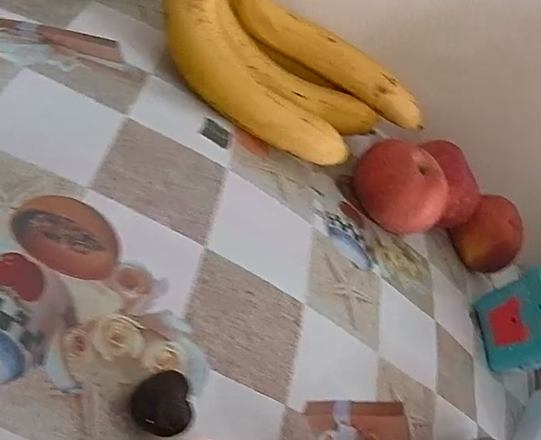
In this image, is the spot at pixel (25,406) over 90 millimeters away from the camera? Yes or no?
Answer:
Yes.
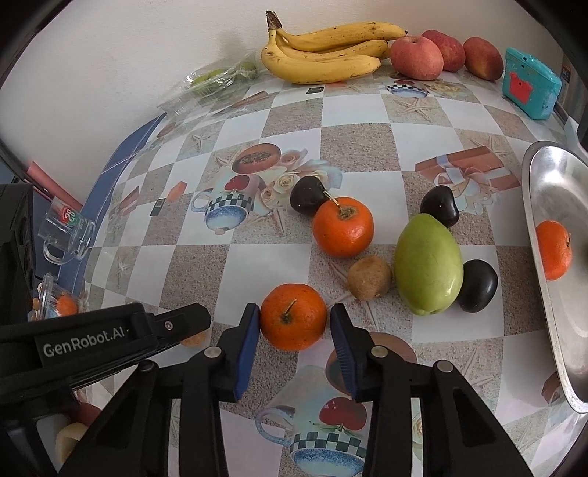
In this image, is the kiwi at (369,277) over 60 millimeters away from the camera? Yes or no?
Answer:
Yes.
